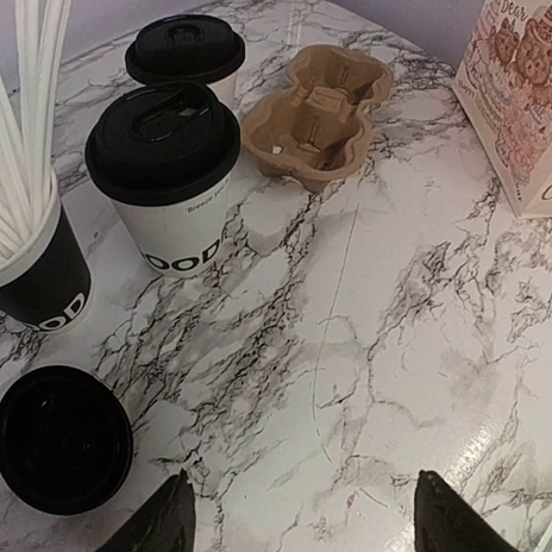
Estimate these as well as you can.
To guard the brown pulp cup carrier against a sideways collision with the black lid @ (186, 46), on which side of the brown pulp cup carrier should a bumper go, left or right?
left
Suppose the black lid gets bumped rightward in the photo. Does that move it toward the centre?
yes
